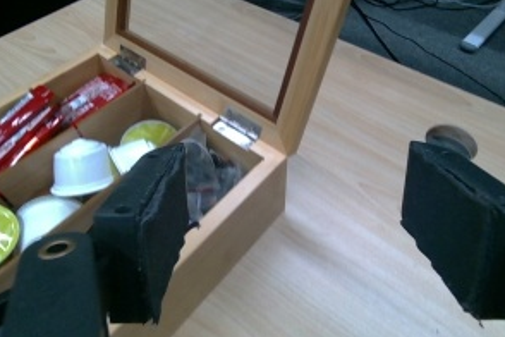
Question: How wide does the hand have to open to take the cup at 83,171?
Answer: around 1.6 inches

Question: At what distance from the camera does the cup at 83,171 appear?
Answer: around 10.7 inches

